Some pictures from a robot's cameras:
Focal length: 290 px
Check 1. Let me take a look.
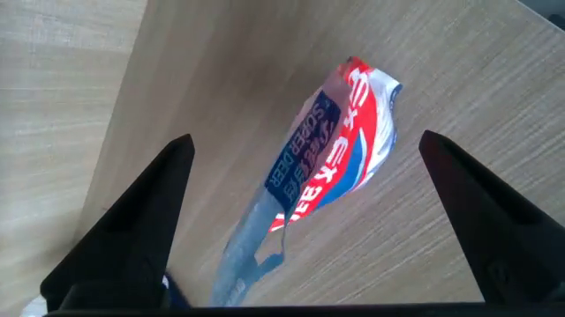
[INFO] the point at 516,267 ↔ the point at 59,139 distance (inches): 19.1
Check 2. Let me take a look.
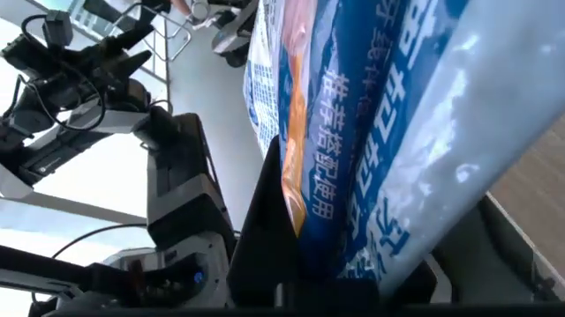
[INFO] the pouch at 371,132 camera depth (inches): 2.4
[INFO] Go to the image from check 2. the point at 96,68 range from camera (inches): 18.8
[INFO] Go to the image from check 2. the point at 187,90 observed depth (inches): 98.3
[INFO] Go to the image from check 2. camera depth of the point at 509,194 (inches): 9.3
